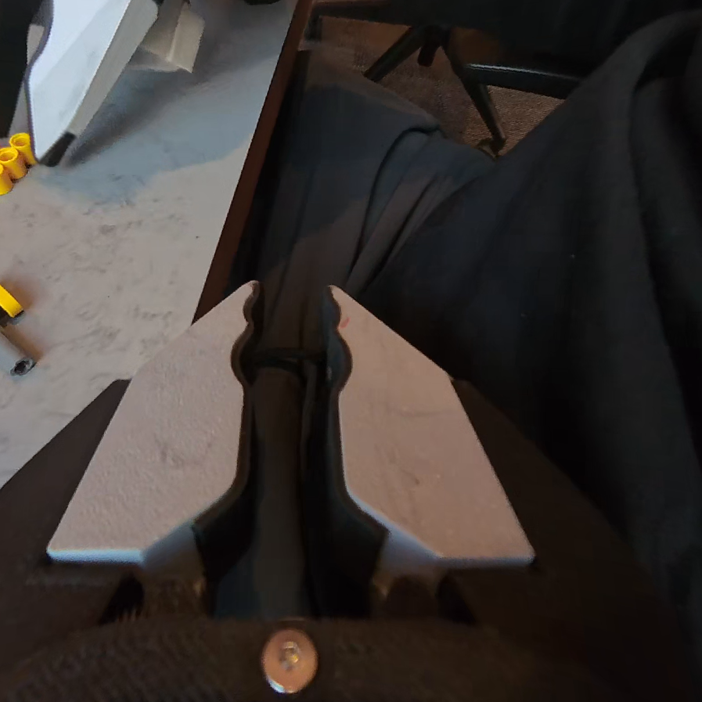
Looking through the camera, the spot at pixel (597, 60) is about 28.2 cm away.
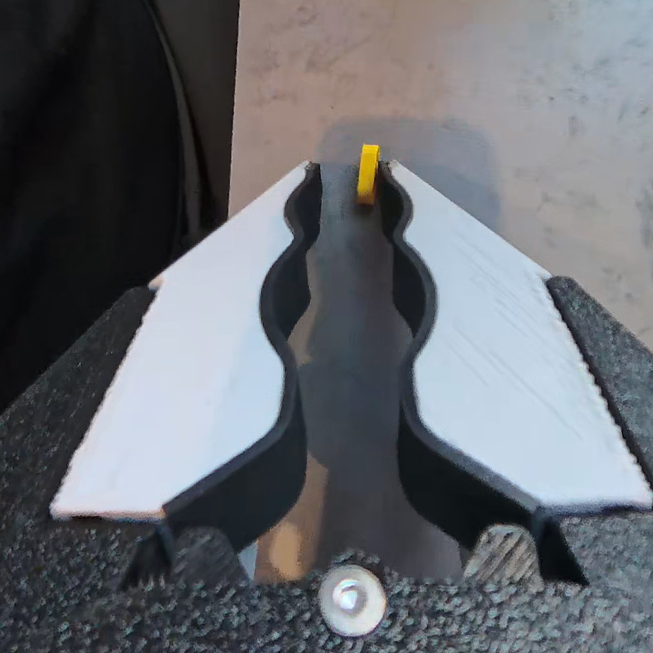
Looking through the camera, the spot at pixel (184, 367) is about 8.3 cm away.
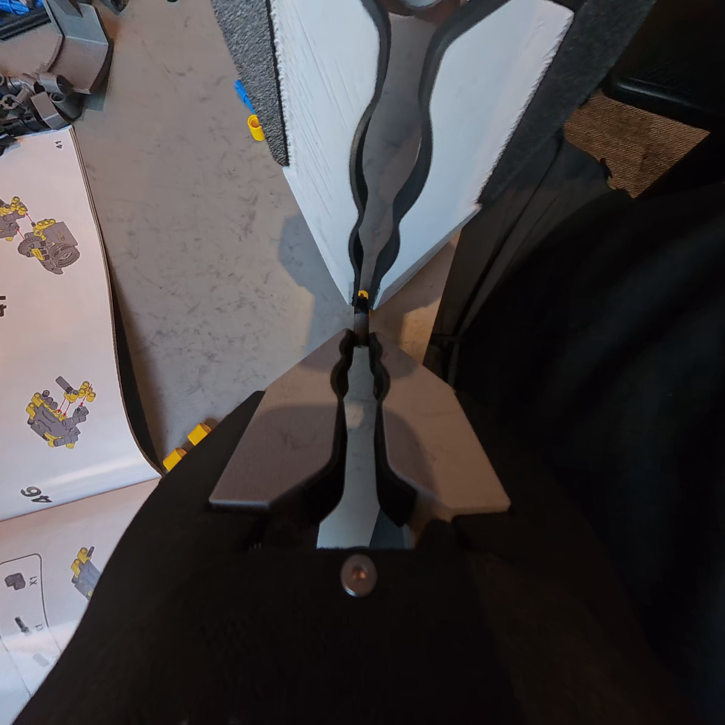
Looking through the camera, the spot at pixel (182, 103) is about 15.8 cm away.
